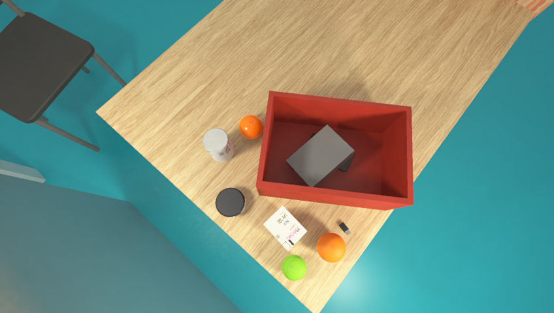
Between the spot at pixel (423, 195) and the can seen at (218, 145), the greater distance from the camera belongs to the spot at pixel (423, 195).
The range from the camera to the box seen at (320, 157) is 30.3 in.
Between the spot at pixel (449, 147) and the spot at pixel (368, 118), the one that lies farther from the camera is the spot at pixel (449, 147).
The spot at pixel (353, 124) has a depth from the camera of 32.6 in.
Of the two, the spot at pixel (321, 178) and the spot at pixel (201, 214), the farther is the spot at pixel (201, 214).
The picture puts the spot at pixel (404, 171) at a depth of 26.7 in.
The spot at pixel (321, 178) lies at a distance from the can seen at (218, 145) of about 11.8 in.
